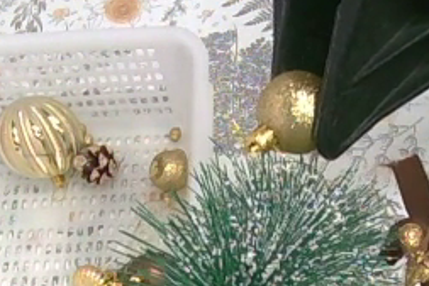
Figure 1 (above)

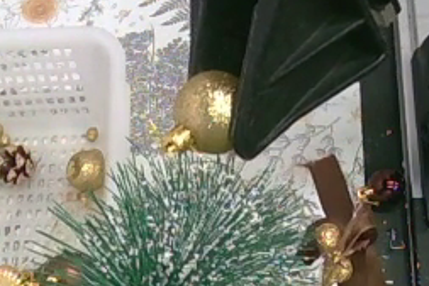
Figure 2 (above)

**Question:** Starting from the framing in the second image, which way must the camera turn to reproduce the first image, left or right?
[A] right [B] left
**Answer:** [B]

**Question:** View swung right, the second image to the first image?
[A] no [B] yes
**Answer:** [A]

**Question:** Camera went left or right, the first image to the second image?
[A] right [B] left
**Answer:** [A]

